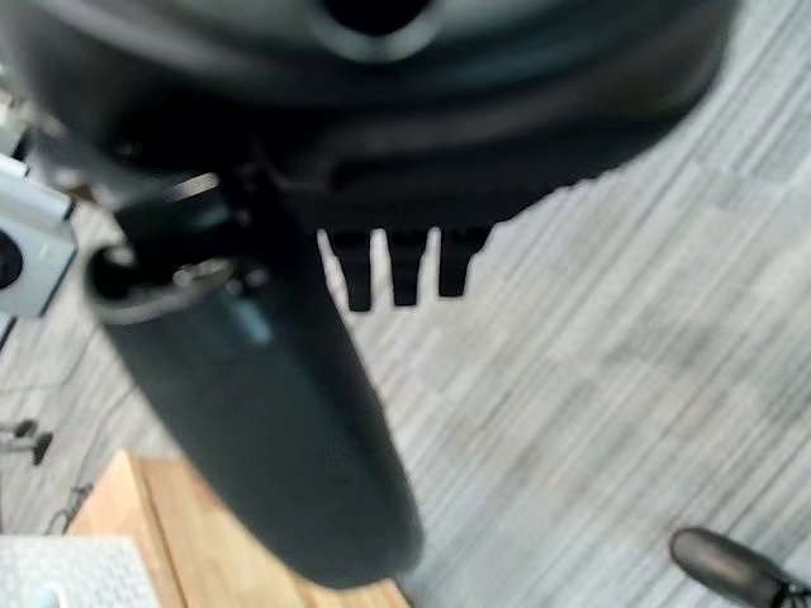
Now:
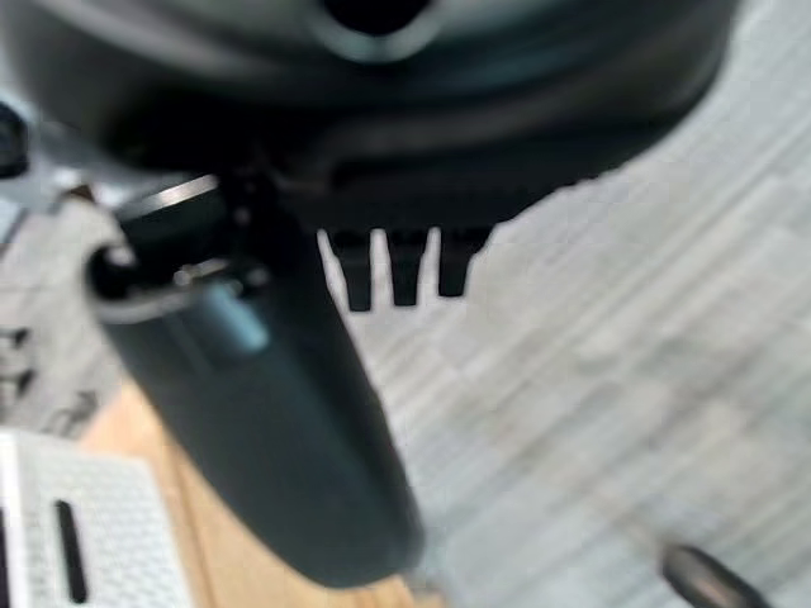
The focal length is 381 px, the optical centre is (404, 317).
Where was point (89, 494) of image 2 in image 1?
[72, 577]
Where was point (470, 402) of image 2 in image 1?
[458, 423]
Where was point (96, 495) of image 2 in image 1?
[80, 577]
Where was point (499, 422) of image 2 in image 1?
[489, 438]
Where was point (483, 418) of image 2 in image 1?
[473, 437]
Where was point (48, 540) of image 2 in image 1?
out of view
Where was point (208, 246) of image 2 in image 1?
on the gripper
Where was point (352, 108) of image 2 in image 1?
on the gripper
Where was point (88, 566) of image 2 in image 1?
out of view
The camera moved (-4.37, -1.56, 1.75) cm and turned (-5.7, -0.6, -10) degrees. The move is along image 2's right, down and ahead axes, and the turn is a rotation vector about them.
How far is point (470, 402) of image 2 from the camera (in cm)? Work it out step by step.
Same point in image 1: (458, 423)
Lens distortion: small
With the camera's turn undone = (458, 423) rotated by (5.7, 0.6, 10) degrees = (445, 391)
Parallax in x = 445 − 470 = -25 px
Pixels from centre = 445 − 404 = 41 px
Depth = (focal length × move right − pixels from centre × move ahead) ÷ parallax = (381 × (-4.37) − 41 × 1.75) ÷ (-25) = (-1664.97 − 71.75) ÷ (-25) = -1736.72 ÷ (-25) = 69.5 cm
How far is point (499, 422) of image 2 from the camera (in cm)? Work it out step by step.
Same point in image 1: (489, 438)
Lens distortion: small
With the camera's turn undone = (489, 438) rotated by (5.7, 0.6, 10) degrees = (472, 411)
Parallax in x = 472 − 499 = -27 px
Pixels from centre = 472 − 404 = 68 px
Depth = (focal length × move right − pixels from centre × move ahead) ÷ parallax = (381 × (-4.37) − 68 × 1.75) ÷ (-27) = (-1664.97 − 119) ÷ (-27) = -1783.97 ÷ (-27) = 66.1 cm
